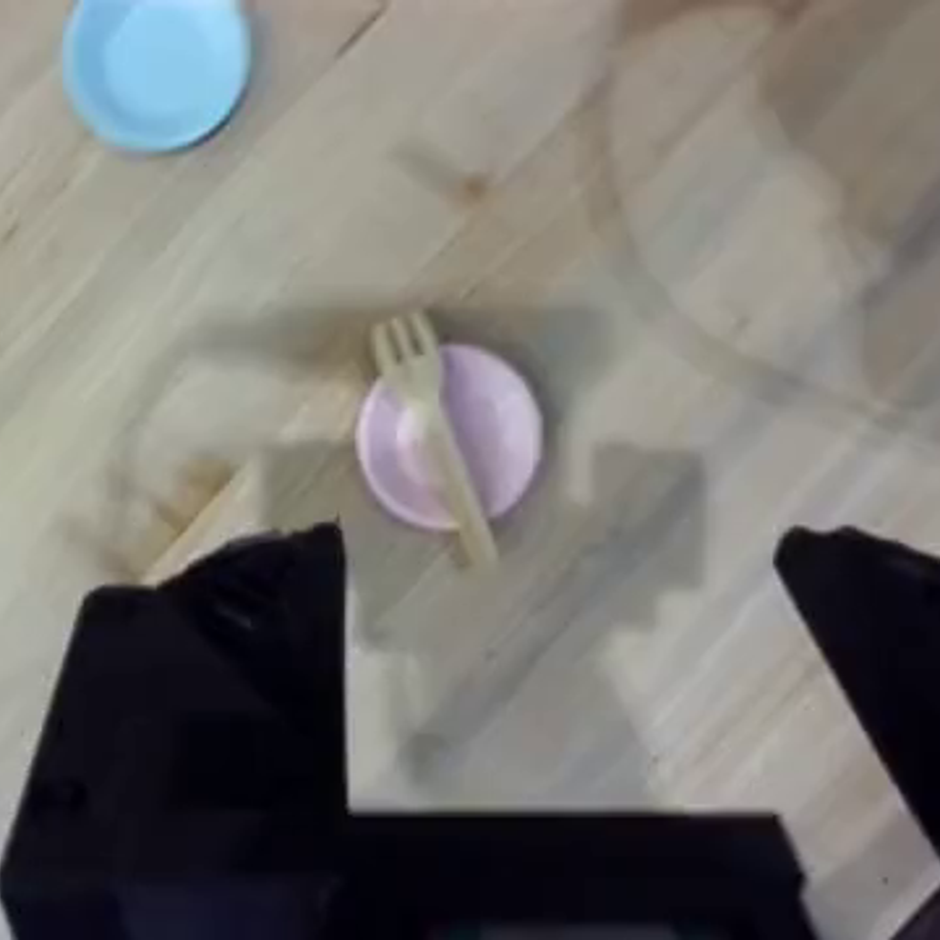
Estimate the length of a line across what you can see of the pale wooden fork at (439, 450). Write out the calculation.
Actual size ≈ 11.5 cm
Edge pixels: (396, 320), (479, 568)
Apparent size = √((479 − 396)² + (568 − 320)²) = 262 px
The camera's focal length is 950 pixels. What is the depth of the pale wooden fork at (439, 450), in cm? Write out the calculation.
Distance = focal length × actual size ÷ apparent size = 950 × 11.5 ÷ 262 = 41.7 cm
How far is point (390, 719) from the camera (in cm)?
42.9
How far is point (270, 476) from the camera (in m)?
0.43
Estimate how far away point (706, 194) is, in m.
0.41
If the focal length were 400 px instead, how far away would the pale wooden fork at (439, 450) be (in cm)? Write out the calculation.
Distance = focal length × actual size ÷ apparent size = 400 × 11.5 ÷ 262 = 17.6 cm
